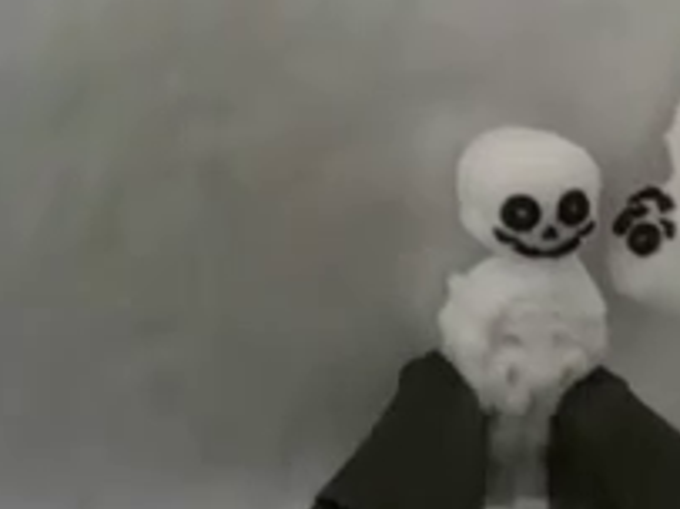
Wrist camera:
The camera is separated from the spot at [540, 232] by 0.093 metres.
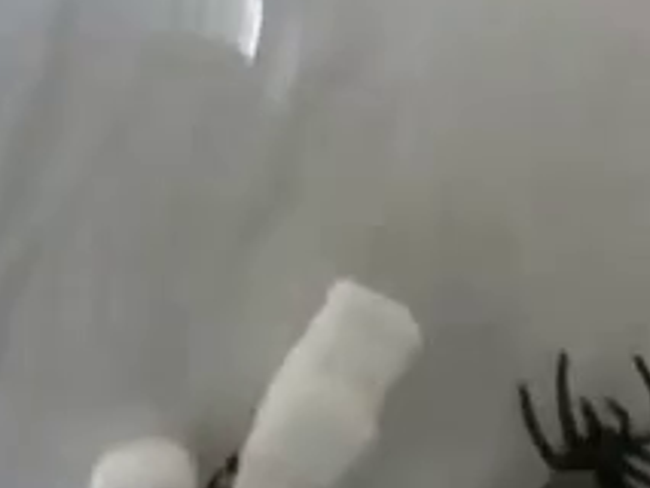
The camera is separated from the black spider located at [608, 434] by 0.133 metres.
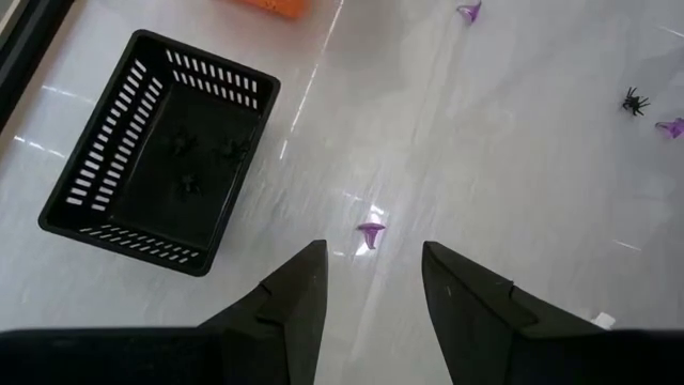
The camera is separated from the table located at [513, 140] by 0.348 metres.
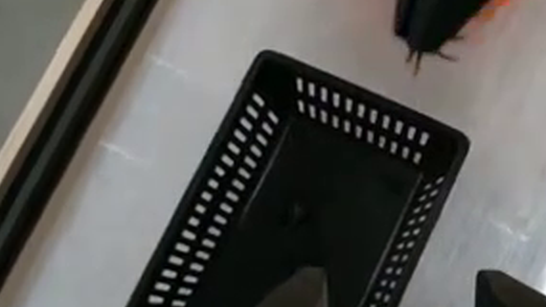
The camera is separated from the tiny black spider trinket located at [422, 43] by 0.211 metres.
